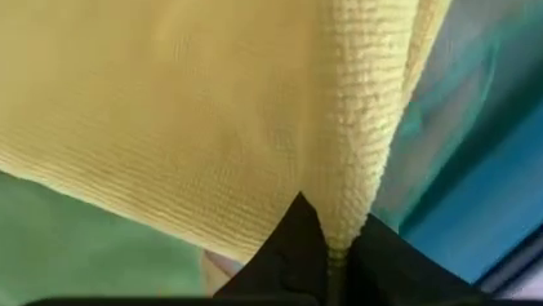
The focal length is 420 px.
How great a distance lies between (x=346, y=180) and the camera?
89 mm

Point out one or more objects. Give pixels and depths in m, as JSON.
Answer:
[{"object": "yellow towel", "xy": [352, 195], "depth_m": 0.088}]

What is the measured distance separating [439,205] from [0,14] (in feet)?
0.727

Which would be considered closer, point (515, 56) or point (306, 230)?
point (306, 230)

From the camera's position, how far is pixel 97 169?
14.6 centimetres

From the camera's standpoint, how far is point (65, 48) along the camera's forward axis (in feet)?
0.575

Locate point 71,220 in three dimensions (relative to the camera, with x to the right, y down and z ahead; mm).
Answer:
(-117, 39, 246)

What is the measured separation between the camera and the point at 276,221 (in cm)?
12.5

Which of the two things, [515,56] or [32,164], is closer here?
[32,164]

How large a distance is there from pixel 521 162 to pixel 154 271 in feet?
0.688

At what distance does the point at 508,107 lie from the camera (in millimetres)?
200

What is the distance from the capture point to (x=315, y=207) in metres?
0.095

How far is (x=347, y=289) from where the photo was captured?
69 mm

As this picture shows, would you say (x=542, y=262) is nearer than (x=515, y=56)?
No

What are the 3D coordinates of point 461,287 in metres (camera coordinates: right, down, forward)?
(0.028, 0.020, 0.063)

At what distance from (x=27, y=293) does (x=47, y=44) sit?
175 millimetres

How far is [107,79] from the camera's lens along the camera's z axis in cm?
16.3

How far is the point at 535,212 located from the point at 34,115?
0.673 feet
